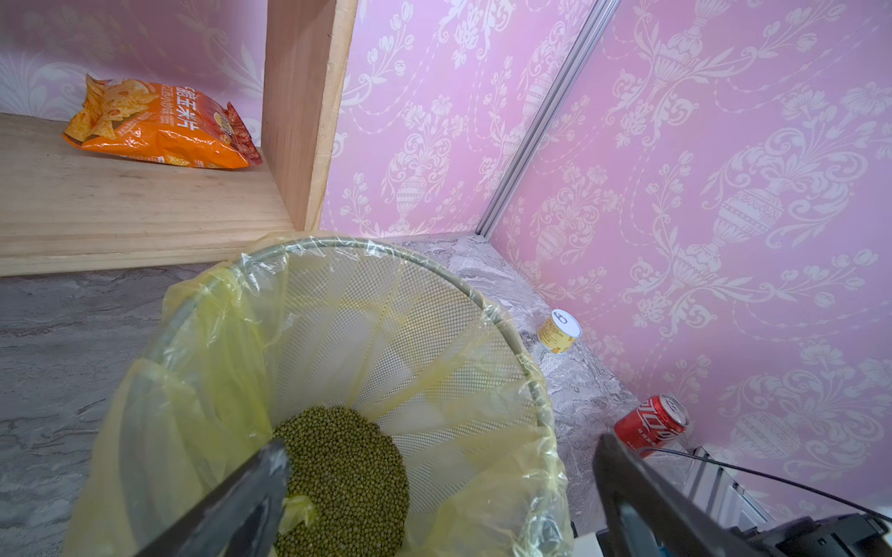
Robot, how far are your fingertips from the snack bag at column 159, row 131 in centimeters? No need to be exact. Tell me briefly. 38 centimetres, roughly.
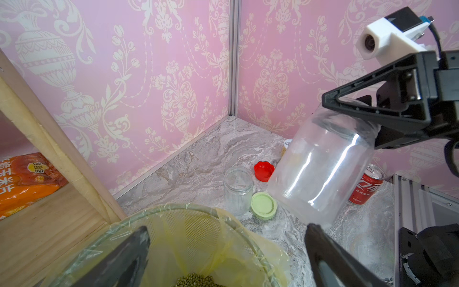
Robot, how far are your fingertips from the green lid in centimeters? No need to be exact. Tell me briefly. 44 centimetres, roughly.
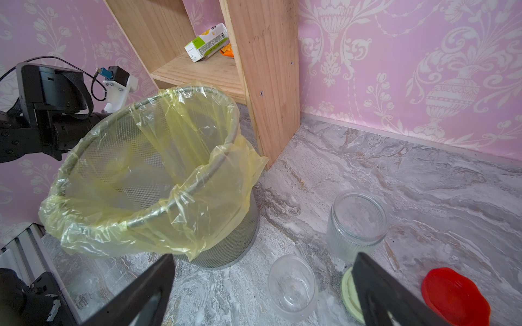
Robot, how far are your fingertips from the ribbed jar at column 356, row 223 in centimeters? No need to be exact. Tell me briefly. 22 centimetres, roughly.
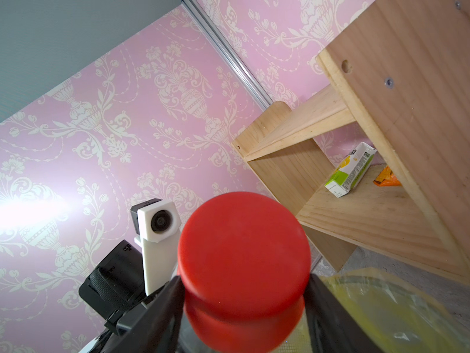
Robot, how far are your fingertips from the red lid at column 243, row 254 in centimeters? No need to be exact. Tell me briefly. 2 centimetres, roughly.
